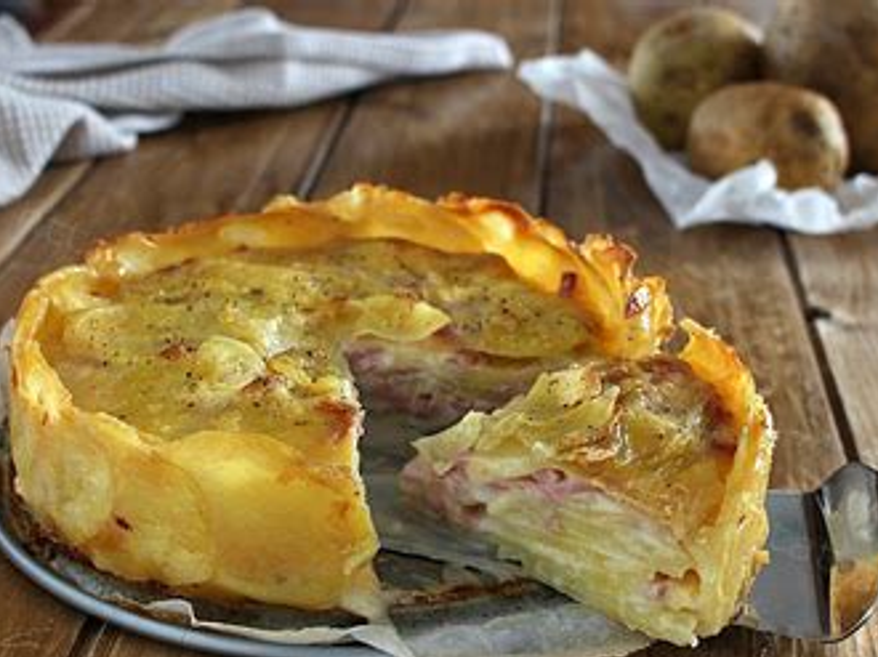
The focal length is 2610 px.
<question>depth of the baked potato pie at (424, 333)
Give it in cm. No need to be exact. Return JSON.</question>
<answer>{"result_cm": 88}</answer>
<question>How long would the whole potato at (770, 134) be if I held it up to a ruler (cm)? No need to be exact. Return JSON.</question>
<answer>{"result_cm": 7}</answer>
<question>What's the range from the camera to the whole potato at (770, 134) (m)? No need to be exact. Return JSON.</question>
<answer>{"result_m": 1.14}</answer>
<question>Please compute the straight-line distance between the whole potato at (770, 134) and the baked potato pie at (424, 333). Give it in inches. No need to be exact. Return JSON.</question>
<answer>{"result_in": 12}</answer>
